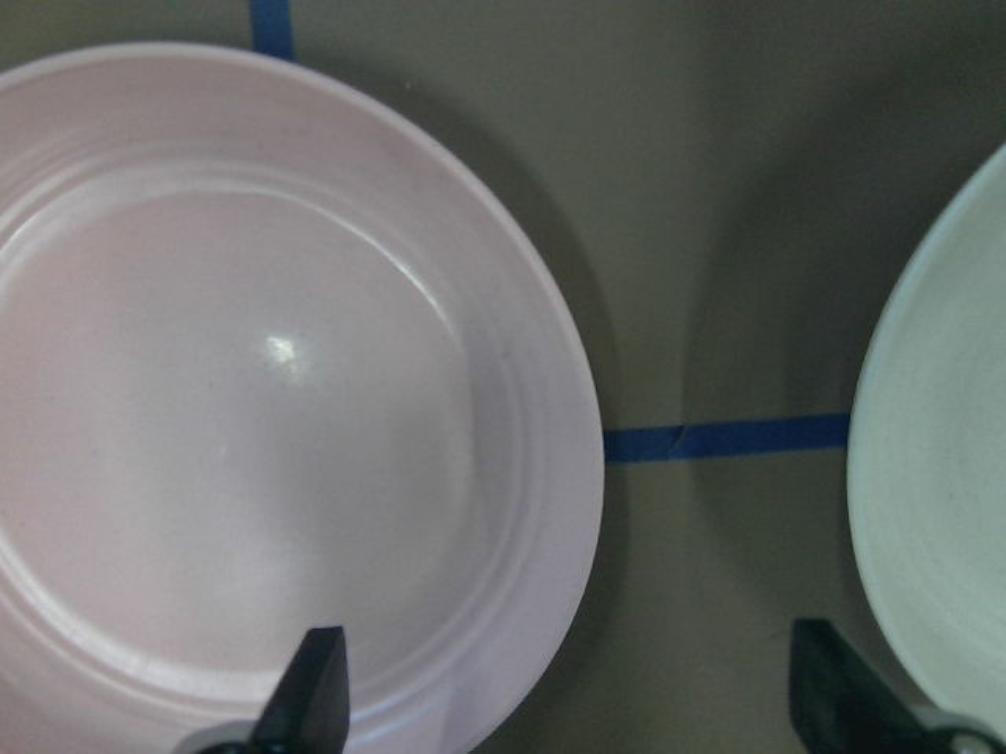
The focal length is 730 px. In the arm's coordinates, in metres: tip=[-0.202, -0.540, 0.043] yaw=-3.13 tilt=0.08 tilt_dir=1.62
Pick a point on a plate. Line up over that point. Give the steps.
Plate: at (299, 404)
Spot straight below the gripper: (554, 570)
Error right in the image ≈ -0.068 m
Error up in the image ≈ 0.044 m
Image right, in the arm's axes = (cos(yaw), sin(yaw)) = (cos(-3.13), sin(-3.13)) = (-1.000, -0.012)
Image up, in the arm's axes = (-sin(yaw), cos(yaw)) = (0.012, -1.000)
Move = error right * image right + error up * image up = -0.068 * (-1.000, -0.012) + 0.044 * (0.012, -1.000) = (0.069, -0.043) m
New position = tip + move = (-0.202, -0.540) + (0.069, -0.043) = (-0.133, -0.583) m
Length of the move = sqrt(0.069^2 + (-0.043)^2) = 0.081 m
Already lined up (within 0.02 m)? 0.081 >= 0.02, so no
